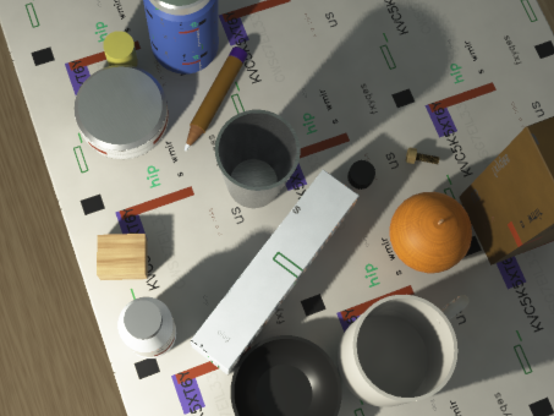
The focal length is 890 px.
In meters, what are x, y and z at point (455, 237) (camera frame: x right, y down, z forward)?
(0.155, 0.026, 0.778)

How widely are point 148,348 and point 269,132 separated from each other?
0.700ft

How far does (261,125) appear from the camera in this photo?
2.563 feet

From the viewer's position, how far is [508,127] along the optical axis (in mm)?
876

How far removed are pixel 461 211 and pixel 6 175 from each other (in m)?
1.107

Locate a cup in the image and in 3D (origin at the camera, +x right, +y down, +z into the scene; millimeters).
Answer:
[256, 156], at (-20, -49, 842)

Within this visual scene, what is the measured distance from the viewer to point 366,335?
812 millimetres

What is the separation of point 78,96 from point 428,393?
16.06 inches

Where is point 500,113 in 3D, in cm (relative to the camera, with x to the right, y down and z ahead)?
(22.1, -9.4, 88.0)

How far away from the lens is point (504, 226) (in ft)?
2.538

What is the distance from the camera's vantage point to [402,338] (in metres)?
0.813

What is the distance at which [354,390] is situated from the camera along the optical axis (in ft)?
2.577

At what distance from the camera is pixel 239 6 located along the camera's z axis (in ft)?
2.929

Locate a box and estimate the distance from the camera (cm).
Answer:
(552, 180), 65.5 cm

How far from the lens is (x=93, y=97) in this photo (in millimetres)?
822

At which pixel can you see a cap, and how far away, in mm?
(361, 174), 839 mm

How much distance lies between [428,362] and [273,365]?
13.9cm
